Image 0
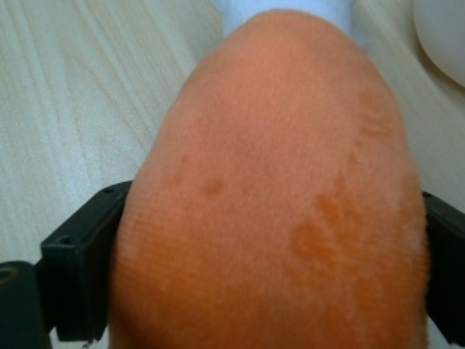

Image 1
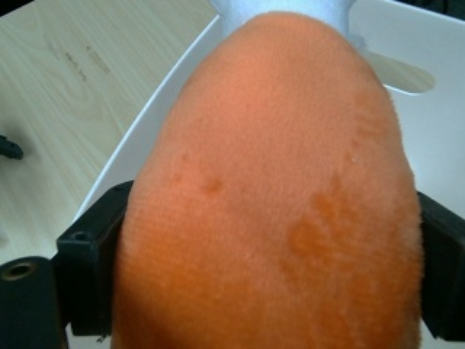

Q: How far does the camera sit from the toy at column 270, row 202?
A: In this image, the depth of the toy at column 270, row 202 is roughly 6.0 centimetres.
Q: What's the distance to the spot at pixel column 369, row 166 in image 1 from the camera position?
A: Measured from the camera, the spot at pixel column 369, row 166 in image 1 is 6.3 centimetres away.
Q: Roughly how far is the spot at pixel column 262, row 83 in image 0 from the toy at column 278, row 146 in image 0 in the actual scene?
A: The segment joining the spot at pixel column 262, row 83 in image 0 and the toy at column 278, row 146 in image 0 has a length of 1.4 centimetres.
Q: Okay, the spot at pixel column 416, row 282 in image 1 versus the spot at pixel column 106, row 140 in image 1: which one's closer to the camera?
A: Of the spot at pixel column 106, row 140 in image 1 and the spot at pixel column 416, row 282 in image 1, the one nearer the lens is the spot at pixel column 416, row 282 in image 1.
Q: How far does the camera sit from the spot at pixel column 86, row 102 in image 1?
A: The spot at pixel column 86, row 102 in image 1 has a depth from the camera of 34.3 centimetres.
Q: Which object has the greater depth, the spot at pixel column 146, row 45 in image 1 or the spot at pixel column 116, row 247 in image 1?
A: Between the spot at pixel column 116, row 247 in image 1 and the spot at pixel column 146, row 45 in image 1, the one that lies farther from the camera is the spot at pixel column 146, row 45 in image 1.
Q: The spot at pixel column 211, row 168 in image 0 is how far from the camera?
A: The spot at pixel column 211, row 168 in image 0 appears at a camera distance of 6.3 centimetres.
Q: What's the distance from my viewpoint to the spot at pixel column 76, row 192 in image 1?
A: From the lens, the spot at pixel column 76, row 192 in image 1 is about 30.3 centimetres away.
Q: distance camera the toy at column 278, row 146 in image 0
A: Seen from the camera, the toy at column 278, row 146 in image 0 lies at a depth of 6.2 centimetres.
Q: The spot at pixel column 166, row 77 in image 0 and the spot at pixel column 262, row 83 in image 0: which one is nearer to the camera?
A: Of the spot at pixel column 166, row 77 in image 0 and the spot at pixel column 262, row 83 in image 0, the lower depth value goes to the spot at pixel column 262, row 83 in image 0.
